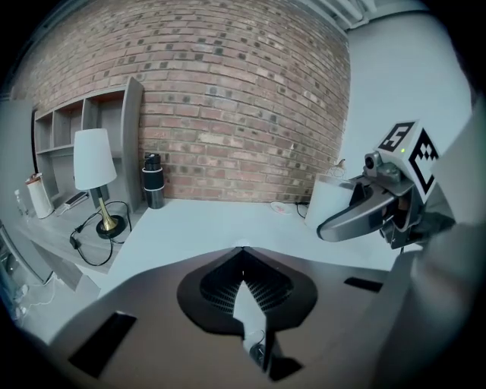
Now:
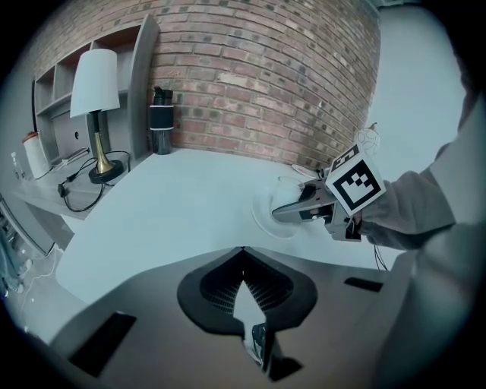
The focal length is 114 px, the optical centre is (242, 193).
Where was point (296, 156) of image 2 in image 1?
[274, 195]
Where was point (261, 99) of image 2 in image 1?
[237, 153]
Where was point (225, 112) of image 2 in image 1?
[207, 168]
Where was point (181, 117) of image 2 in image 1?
[170, 173]
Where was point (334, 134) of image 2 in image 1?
[308, 169]
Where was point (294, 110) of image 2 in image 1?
[267, 157]
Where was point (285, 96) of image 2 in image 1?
[259, 147]
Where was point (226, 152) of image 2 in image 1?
[211, 199]
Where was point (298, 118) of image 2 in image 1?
[272, 163]
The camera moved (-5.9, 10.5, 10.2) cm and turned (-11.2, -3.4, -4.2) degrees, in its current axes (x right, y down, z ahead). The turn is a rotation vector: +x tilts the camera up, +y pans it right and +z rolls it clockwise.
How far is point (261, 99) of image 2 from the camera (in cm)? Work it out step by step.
Same point in image 1: (237, 153)
Lens distortion: too large to triangulate
Depth by eye ≈ 43.2 cm
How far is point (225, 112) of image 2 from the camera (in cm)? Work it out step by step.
Same point in image 1: (207, 168)
Lens distortion: too large to triangulate
Depth by eye ≈ 44.6 cm
